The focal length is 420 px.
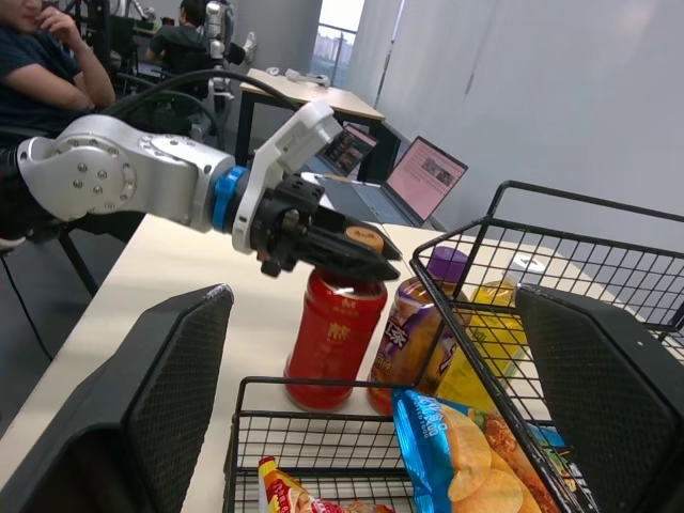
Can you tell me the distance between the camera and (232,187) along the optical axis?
28.6cm

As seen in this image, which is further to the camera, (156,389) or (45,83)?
(45,83)

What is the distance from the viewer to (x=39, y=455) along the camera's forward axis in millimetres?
53

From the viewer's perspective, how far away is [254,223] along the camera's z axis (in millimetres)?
279

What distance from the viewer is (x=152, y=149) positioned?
0.278m

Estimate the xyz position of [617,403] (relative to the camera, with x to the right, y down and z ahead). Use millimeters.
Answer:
(44, 23, 67)

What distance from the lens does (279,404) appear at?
342 millimetres

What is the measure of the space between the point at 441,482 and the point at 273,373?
186mm

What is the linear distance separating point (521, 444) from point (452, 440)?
121 millimetres

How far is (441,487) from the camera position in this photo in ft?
0.764

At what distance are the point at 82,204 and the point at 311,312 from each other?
17.0 centimetres

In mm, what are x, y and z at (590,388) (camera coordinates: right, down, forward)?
(43, 23, 73)

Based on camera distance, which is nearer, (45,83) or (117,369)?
(117,369)

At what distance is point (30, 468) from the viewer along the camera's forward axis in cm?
5.2

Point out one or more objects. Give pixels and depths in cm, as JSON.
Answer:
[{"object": "seated person", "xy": [42, 63], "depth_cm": 104.9}]

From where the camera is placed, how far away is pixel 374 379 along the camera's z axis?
0.374 m

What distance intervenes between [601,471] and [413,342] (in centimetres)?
26.8

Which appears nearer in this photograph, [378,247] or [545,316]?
[545,316]
